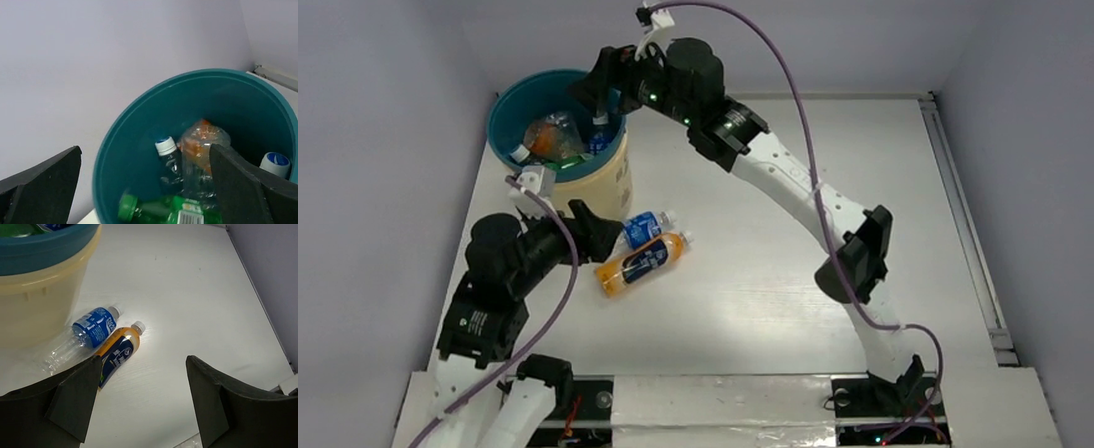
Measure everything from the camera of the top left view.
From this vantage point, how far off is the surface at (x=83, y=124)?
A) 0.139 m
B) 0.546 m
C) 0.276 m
B
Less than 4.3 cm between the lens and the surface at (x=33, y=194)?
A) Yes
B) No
B
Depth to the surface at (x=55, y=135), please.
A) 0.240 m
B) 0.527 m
B
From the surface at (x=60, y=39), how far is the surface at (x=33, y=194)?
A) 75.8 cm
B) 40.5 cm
B
